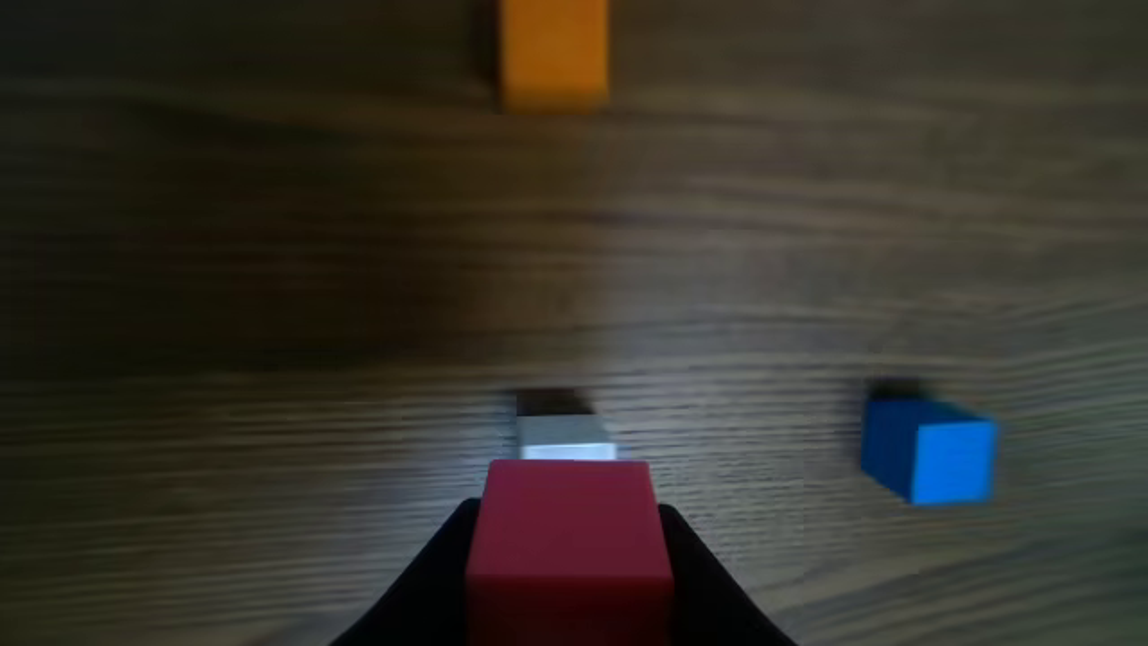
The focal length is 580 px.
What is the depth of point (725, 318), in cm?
18.9
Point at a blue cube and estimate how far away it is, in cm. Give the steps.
Pixel: (930, 442)
Opposite edges: (930, 401), (930, 505)
Size in the image = 505 - 401 = 104 px
Real size: about 3.3 cm
Distance = focal length * real size / size in the image = 580 * 3.3 / 104 = 18.4 cm
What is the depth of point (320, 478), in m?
0.180
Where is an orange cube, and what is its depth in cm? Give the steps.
Pixel: (556, 29)
Opposite edges: (503, 56), (607, 56)
Size in the image = 607 - 503 = 104 px
Real size: about 2.6 cm
Distance = focal length * real size / size in the image = 580 * 2.6 / 104 = 14.5 cm
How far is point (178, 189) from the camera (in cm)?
16.4
